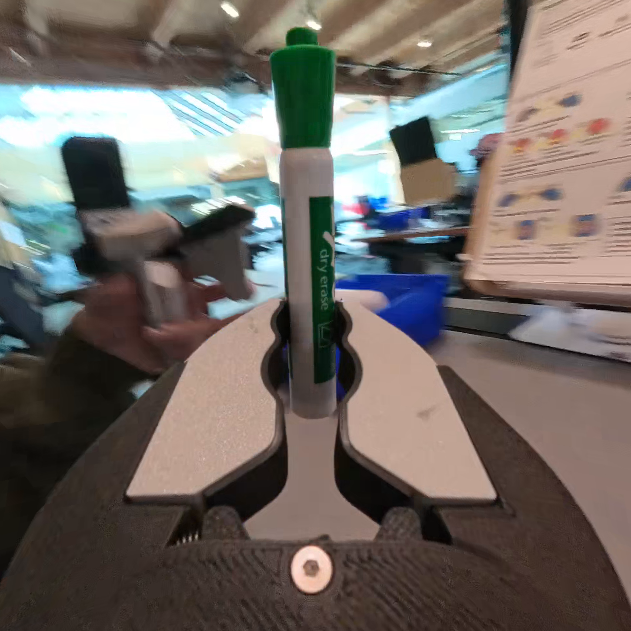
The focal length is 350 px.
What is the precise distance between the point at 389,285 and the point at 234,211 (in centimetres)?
51.6

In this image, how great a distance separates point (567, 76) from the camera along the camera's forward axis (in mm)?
482

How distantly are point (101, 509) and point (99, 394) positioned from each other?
27.2cm

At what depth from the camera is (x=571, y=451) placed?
313 mm

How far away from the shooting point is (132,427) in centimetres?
7.5

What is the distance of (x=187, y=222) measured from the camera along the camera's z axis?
232 millimetres

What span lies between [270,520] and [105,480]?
0.906 feet

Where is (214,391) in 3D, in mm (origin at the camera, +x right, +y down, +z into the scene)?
(-25, 19, 84)

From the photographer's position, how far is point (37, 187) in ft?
15.682

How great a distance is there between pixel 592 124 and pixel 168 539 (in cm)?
59.8

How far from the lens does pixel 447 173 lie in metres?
1.951

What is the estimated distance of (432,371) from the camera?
0.092 meters

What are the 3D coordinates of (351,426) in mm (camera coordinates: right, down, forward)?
(8, 24, 76)

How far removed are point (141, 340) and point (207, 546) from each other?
0.787 ft

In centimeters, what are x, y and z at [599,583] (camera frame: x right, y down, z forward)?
(4.2, 4.0, 5.2)

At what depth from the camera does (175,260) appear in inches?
10.22

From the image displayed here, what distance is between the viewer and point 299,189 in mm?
104

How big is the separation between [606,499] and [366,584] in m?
0.318
